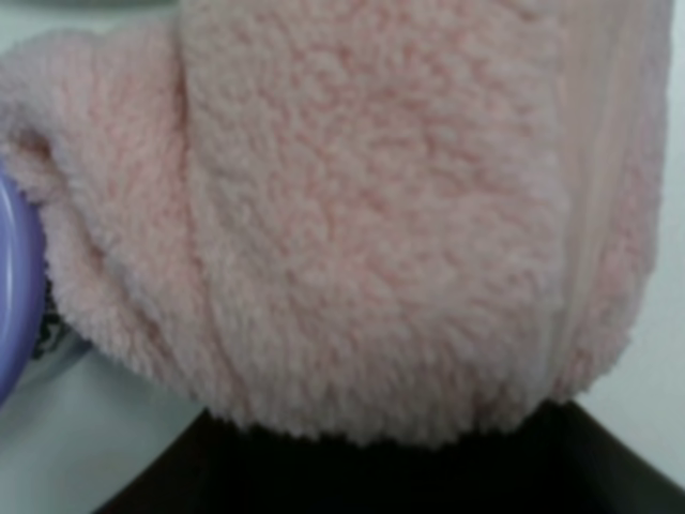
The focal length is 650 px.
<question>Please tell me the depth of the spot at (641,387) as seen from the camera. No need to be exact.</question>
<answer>approximately 17 centimeters</answer>
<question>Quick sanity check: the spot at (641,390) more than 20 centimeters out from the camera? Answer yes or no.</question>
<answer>no</answer>
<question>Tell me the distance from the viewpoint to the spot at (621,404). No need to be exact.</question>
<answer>approximately 17 centimeters</answer>
